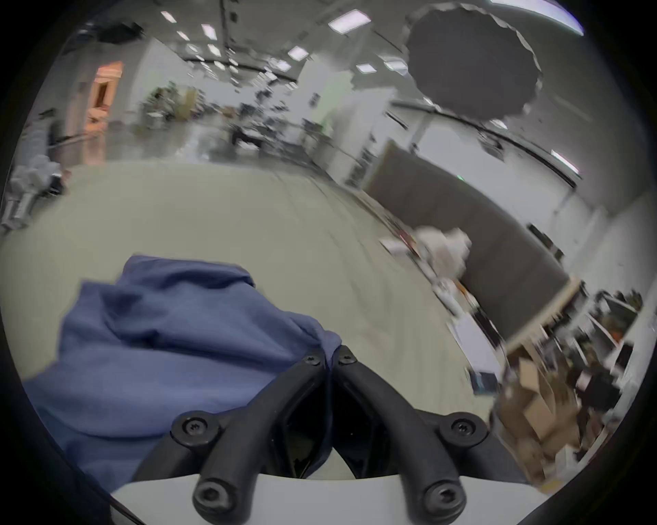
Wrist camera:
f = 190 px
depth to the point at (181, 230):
12 inches
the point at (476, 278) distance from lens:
24 inches
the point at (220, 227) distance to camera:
14 inches
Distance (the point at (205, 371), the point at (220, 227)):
12 inches
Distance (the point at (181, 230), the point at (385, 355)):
17 inches
